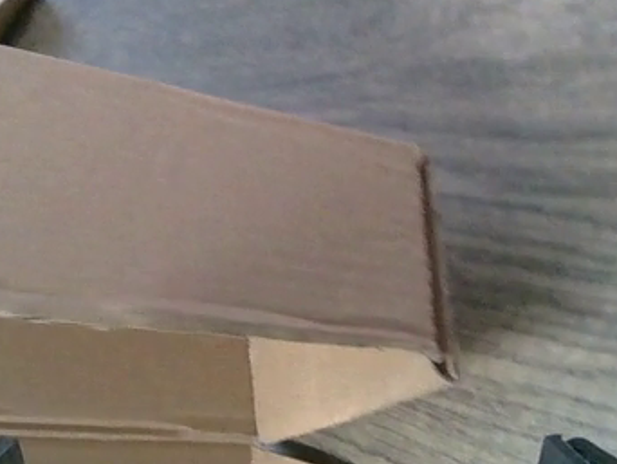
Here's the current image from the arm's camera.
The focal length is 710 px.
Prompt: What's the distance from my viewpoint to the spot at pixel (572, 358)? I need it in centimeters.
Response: It's 15.7 centimeters away.

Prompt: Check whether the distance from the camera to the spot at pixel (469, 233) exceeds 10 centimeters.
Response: yes

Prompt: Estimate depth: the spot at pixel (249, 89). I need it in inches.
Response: The spot at pixel (249, 89) sits about 10.4 inches away.

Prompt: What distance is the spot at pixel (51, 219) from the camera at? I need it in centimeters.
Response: Roughly 11.1 centimeters from the viewpoint.

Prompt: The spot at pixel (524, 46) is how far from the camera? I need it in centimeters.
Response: About 18.5 centimeters.

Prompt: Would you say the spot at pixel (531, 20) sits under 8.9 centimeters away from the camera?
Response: no

